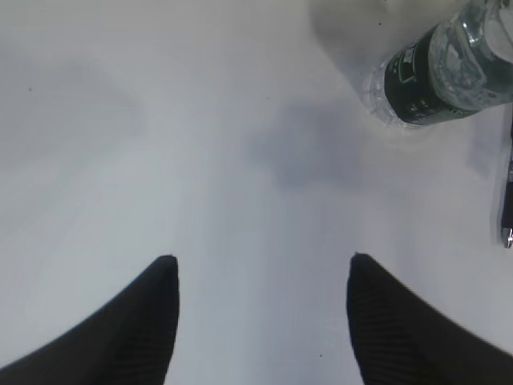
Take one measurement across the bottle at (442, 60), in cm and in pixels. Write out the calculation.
Physical size ≈ 5.4 cm
Endpoints: (432, 29), (461, 117)
Size in pixels = sqrt((461 - 432)^2 + (117 - 29)^2) = 93 px
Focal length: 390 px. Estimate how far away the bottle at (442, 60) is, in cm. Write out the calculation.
Distance from the camera = focal length * physical size / size in pixels = 390 * 5.4 / 93 = 22.6 cm
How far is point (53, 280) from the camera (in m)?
0.258
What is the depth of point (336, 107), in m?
0.293
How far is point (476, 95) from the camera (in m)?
0.207
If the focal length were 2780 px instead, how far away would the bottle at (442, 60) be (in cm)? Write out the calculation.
Distance from the camera = focal length * physical size / size in pixels = 2780 * 5.4 / 93 = 161.4 cm
